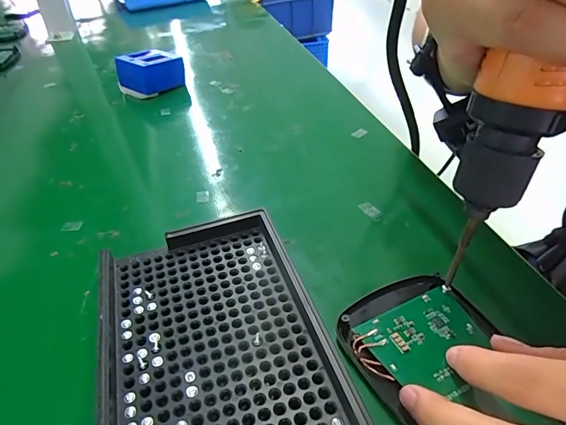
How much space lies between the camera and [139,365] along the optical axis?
0.529ft

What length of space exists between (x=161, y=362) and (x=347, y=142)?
0.223m

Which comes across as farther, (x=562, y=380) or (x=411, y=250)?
(x=411, y=250)

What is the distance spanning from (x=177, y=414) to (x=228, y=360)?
2.7 cm

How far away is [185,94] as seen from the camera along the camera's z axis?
0.431 m

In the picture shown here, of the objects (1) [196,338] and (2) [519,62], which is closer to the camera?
(2) [519,62]

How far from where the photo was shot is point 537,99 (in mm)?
134

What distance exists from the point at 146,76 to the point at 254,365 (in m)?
0.325

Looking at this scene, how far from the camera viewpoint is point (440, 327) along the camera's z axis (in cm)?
17.9

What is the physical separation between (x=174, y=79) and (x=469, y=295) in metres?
0.346

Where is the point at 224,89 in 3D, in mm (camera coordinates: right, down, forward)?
(-61, -128, 414)

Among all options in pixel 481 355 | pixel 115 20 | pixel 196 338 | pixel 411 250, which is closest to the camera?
pixel 481 355

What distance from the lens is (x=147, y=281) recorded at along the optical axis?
0.197 metres

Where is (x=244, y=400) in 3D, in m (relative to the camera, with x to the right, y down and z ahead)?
(-0.015, 0.072, 0.148)

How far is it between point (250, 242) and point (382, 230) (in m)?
0.082

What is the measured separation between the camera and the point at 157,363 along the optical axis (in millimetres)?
162

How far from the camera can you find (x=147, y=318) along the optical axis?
18.0cm

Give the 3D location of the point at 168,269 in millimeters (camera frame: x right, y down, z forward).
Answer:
(-60, 29, 202)

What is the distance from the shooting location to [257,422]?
5.61 inches

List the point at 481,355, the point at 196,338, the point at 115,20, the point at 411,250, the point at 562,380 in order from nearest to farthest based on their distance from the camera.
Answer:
1. the point at 562,380
2. the point at 481,355
3. the point at 196,338
4. the point at 411,250
5. the point at 115,20

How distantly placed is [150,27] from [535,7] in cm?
70.9

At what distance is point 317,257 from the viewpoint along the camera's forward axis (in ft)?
0.738

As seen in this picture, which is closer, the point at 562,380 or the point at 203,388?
the point at 562,380
